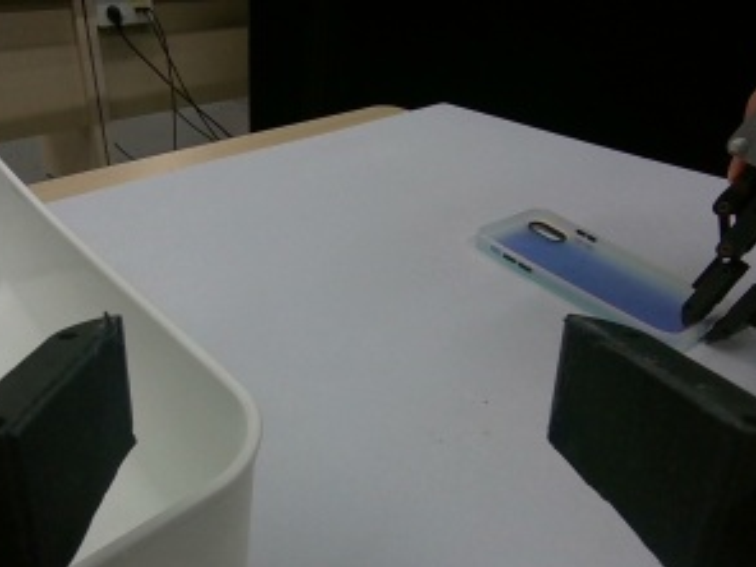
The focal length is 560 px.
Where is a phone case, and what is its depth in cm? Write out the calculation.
Pixel: (624, 289)
Endpoints: (492, 223), (704, 330)
Span in the image = √((704 - 492)² + (330 - 223)²) = 237 px
Physical span ≈ 15.4 cm
Depth = focal length · physical span / span in the image = 560 · 15.4 / 237 = 36.4 cm
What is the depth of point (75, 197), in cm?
43.8
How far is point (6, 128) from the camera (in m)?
1.42
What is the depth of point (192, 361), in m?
0.14
